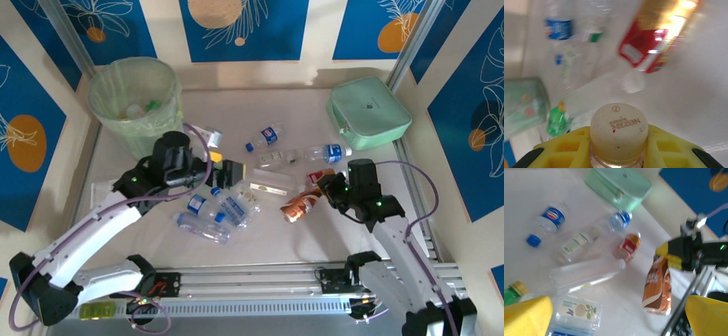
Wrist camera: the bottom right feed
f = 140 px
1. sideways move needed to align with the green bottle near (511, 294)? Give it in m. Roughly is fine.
0.20 metres left.
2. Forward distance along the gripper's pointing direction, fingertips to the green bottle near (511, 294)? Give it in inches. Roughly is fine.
About 5 inches.
